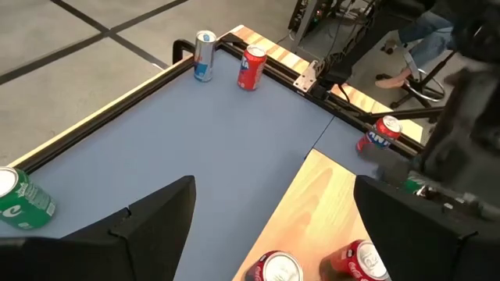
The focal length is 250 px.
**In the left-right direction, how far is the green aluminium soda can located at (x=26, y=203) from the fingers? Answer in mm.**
348 millimetres left

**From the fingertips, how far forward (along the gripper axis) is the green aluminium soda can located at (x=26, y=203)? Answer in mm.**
223 millimetres

